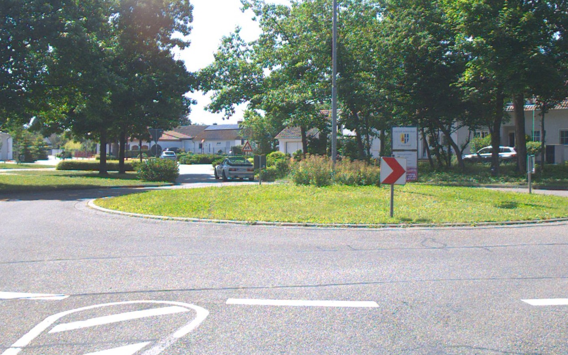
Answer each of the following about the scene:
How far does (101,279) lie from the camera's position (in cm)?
811

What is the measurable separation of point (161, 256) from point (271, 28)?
1486 inches

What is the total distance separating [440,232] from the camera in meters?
12.1

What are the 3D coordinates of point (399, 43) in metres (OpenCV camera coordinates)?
(5.66, -6.29, 34.16)

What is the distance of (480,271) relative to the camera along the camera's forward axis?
28.2 ft

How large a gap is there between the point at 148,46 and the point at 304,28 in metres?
9.91

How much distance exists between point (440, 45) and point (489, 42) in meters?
6.04

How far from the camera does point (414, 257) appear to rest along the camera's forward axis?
9.57m

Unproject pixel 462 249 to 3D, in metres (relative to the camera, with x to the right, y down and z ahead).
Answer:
(2.60, 1.01, 10.27)

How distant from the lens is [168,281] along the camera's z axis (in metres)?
7.80

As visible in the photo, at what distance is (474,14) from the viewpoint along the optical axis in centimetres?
3086

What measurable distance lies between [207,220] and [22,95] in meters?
14.3

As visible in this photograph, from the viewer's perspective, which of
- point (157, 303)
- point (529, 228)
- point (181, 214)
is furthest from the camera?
point (181, 214)

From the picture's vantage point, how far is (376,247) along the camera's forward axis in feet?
34.5

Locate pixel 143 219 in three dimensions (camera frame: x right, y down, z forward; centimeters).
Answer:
(-286, 81, 1418)

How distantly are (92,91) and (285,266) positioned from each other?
771 inches

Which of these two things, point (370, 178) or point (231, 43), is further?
point (231, 43)

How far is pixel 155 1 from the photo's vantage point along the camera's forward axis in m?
41.8

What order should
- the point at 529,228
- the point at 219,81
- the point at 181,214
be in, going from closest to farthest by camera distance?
the point at 529,228, the point at 181,214, the point at 219,81

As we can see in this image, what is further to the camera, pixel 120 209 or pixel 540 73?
pixel 540 73

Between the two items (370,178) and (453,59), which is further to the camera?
(453,59)

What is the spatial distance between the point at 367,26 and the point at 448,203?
972 inches

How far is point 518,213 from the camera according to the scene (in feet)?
45.8
